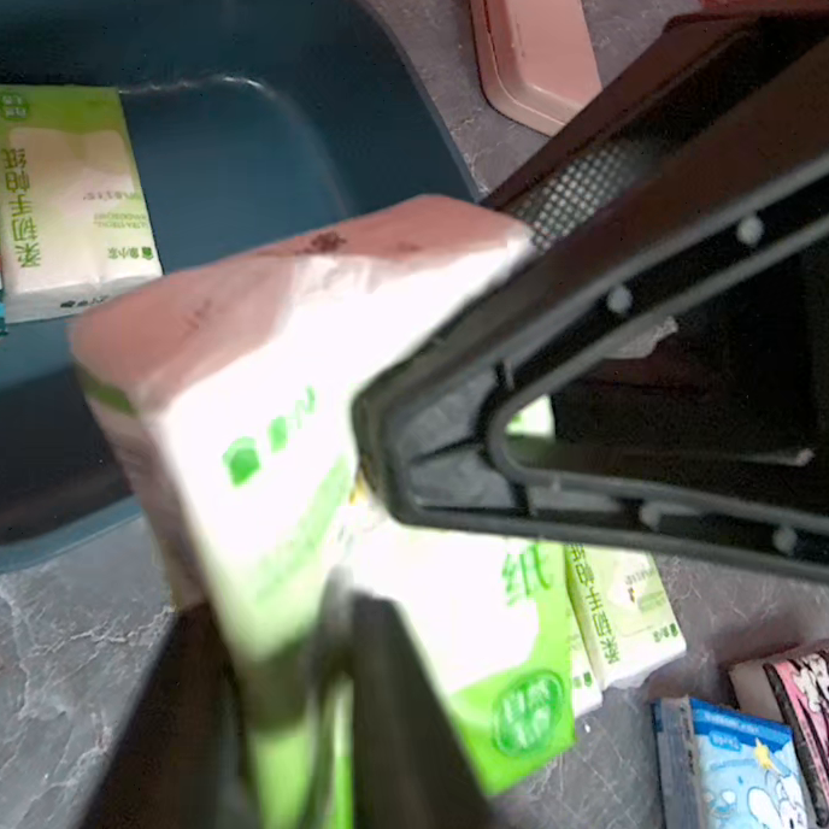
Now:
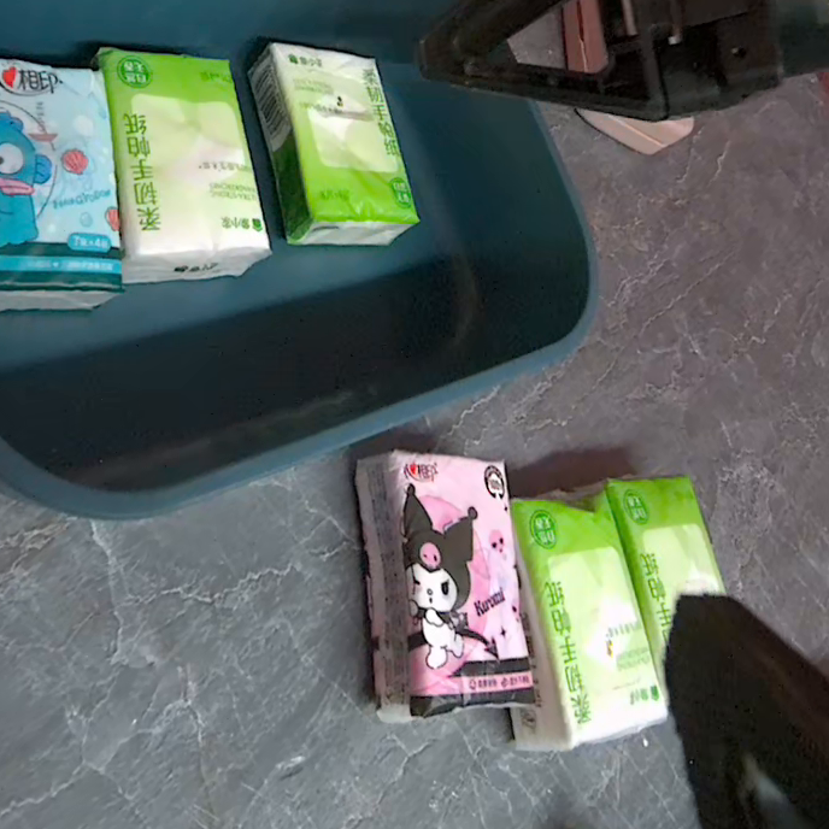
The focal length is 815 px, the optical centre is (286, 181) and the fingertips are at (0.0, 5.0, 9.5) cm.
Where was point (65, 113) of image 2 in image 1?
out of view
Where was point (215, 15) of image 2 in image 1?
[100, 41]
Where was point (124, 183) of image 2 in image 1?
[3, 222]
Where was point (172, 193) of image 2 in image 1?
[55, 227]
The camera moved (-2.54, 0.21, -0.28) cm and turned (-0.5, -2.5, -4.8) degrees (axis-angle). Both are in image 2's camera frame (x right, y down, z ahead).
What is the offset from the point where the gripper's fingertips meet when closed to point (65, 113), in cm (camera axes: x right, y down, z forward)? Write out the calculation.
Same point in image 1: out of view, so can't triangulate
Depth by eye ≈ 25.7 cm
Right of the camera = (x − centre x) × depth ÷ focal length = (65 − 286) × 25.7 ÷ 815 = -7.0 cm
Down from the camera = (y − centre y) × depth ÷ focal length = (113 − 181) × 25.7 ÷ 815 = -2.1 cm
From the fingertips = (right, down, depth) − fingertips = (-7.0, -2.1, 25.7) − (0.0, 5.0, 9.5) = (-7.0, -7.1, 16.2) cm
Between the fingers? no
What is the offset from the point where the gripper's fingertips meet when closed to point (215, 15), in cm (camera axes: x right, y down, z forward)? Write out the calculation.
Same point in image 1: (100, 41)
Lens distortion: small
Corrected for the turn = (100, 41) rotated by (0.5, 2.5, 4.8) degrees = (149, 21)
Disparity in x = 149 − 215 = -66 px
Pixels from centre = 149 − 286 = -137 px
Depth = (focal length × move right − pixels from centre × move ahead) ÷ disparity = (815 × (-2.54) − (-137) × (-0.28)) ÷ (-66) = (-2070.1 − 38.36) ÷ (-66) = -2108.46 ÷ (-66) = 31.9 cm
Right of the camera ≈ -2.8 cm
Down from the camera ≈ -6.1 cm
From the fingertips = (right, down, depth) − fingertips = (-2.8, -6.1, 31.9) − (0.0, 5.0, 9.5) = (-2.8, -11.1, 22.4) cm
Between the fingers? no
